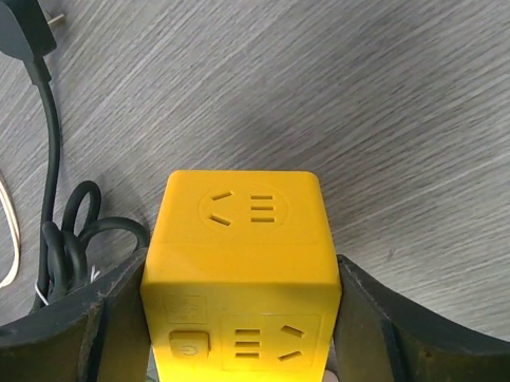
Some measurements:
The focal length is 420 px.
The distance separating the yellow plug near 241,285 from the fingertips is 3.6 centimeters.
